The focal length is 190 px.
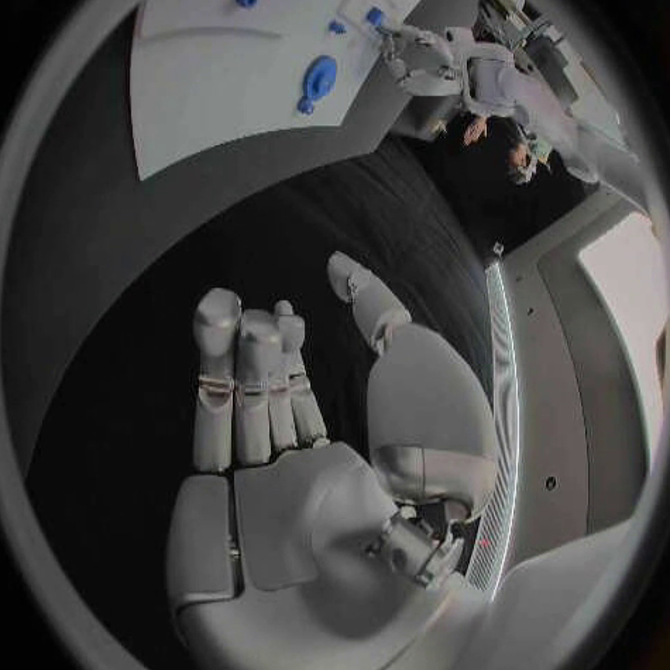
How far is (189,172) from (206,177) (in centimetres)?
3.1

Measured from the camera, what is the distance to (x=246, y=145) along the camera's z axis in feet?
0.639

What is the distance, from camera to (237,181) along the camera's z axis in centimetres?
23.7

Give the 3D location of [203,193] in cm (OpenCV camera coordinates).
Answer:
(-17.8, -15.5, 19.4)

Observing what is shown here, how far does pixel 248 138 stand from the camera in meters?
0.188

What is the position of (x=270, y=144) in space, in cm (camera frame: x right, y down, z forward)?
(-10.0, -24.1, 23.1)

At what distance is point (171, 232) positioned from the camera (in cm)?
18.3

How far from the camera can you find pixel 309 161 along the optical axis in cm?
37.4

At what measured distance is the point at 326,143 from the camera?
1.180ft

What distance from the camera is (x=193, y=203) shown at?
190 mm

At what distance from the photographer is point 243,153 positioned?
0.201 m

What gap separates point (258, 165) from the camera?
0.250 metres

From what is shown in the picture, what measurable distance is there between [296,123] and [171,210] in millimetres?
218

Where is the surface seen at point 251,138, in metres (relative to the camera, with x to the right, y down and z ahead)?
(-0.112, -0.216, 0.192)
